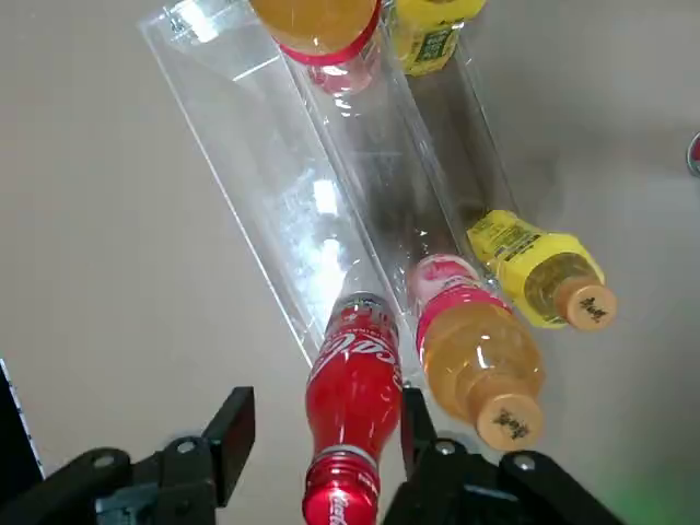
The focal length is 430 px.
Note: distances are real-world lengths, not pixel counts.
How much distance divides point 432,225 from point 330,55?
267mm

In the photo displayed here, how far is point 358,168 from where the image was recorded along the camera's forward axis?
17.58 inches

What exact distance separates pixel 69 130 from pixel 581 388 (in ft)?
2.14

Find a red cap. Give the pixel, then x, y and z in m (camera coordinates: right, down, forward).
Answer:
(341,502), at (-0.003, 0.081, 0.146)

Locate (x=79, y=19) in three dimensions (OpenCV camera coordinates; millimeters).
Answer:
(-280, -257, 433)

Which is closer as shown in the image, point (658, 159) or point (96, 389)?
point (658, 159)

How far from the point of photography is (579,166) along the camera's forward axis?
43.6cm

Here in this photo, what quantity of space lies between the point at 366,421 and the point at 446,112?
1.139 ft

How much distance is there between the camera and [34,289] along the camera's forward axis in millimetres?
513

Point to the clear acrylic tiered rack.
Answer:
(312,235)

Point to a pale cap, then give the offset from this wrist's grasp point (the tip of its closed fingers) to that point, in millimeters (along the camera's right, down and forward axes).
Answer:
(509, 420), offset (77, 16, 28)

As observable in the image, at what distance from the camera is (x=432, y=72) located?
0.42 metres

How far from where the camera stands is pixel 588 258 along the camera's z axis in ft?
0.94

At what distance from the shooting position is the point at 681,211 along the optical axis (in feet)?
1.44

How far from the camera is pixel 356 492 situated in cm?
14.8

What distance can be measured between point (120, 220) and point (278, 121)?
0.25 m

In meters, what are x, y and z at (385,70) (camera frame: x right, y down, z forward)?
(0.033, -0.193, 0.411)

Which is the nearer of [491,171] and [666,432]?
[491,171]

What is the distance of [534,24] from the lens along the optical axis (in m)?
0.41

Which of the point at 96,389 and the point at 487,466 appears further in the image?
the point at 96,389
